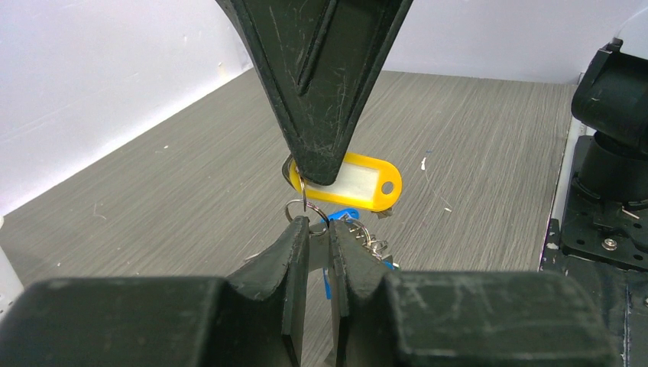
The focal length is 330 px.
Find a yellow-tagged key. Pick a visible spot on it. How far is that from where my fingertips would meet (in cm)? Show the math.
Where the fingertips would meet: pixel (318, 225), depth ≈ 14.9 cm
Yellow-tagged key: pixel (365, 187), depth ≈ 13.7 cm
Ahead = object depth - fingertip depth = 13.7 - 14.9 = -1.2 cm
Right of the fingertips ≈ 2.0 cm
Down from the fingertips ≈ -1.7 cm
Total distance = √(ahead² + right² + down²) = √((-1.2)² + 2.0² + (-1.7)²) = 2.9 cm
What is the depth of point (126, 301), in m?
0.033
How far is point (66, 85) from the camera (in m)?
0.572
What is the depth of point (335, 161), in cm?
12.5
